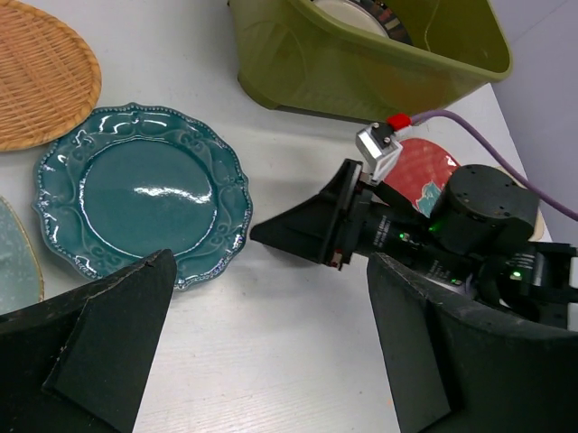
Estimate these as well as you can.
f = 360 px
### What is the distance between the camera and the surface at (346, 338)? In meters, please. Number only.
0.415

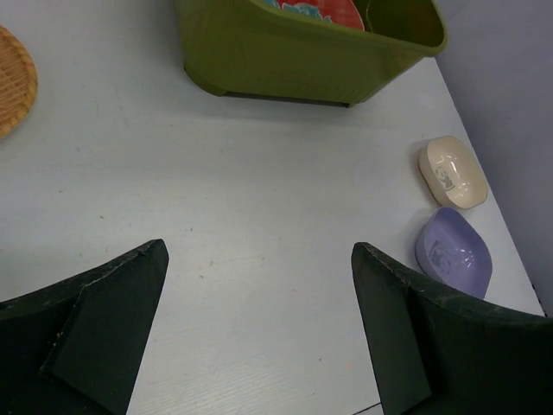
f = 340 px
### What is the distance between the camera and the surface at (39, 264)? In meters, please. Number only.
0.312

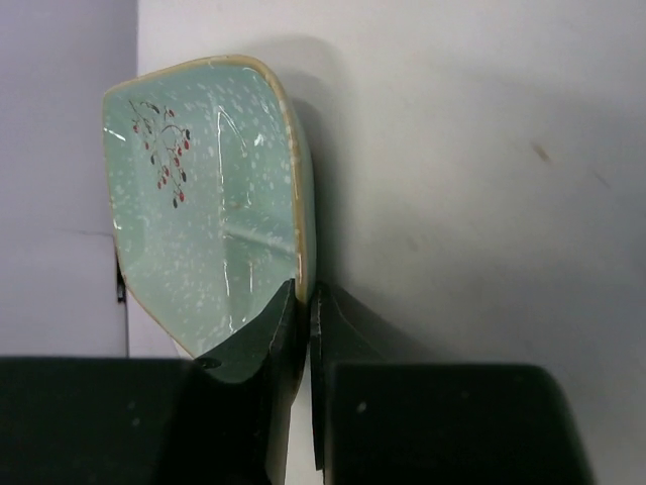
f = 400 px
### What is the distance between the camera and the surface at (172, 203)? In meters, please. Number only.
0.237

